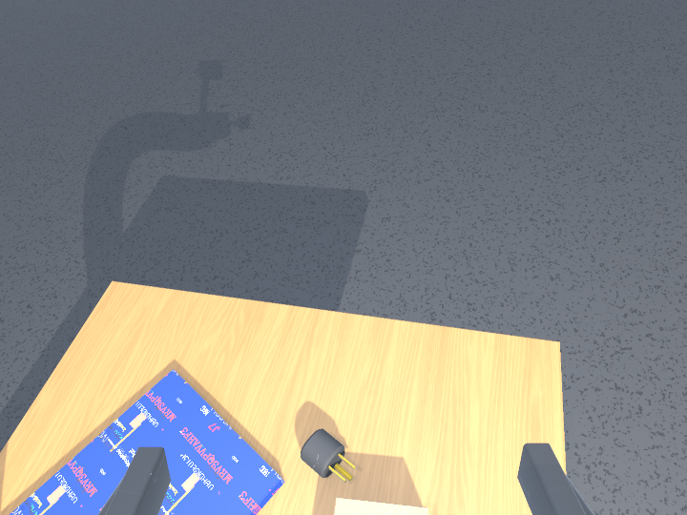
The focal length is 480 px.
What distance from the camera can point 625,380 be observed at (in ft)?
3.784

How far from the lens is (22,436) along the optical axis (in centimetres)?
47.9

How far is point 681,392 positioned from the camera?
112.0cm

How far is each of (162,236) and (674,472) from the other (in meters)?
1.545

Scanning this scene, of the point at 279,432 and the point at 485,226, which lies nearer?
the point at 279,432

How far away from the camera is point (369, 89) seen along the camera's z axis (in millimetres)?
2086

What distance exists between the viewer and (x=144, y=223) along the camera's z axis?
66.99 inches

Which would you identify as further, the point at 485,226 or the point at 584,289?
the point at 485,226

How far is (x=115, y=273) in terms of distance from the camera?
1565mm

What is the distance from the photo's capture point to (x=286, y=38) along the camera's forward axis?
247.5 centimetres

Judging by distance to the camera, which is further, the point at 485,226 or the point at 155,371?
the point at 485,226

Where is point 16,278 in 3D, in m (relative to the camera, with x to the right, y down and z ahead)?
(-1.082, 0.068, 1.603)

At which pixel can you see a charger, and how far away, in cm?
(325, 455), 40.4 cm

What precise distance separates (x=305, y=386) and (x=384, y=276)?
0.971 metres

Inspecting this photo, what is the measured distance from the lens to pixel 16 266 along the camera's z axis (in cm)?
163.7

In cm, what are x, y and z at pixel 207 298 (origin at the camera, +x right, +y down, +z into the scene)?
(-15.8, 4.8, 56.2)

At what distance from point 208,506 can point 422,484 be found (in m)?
0.180

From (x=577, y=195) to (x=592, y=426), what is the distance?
761 mm
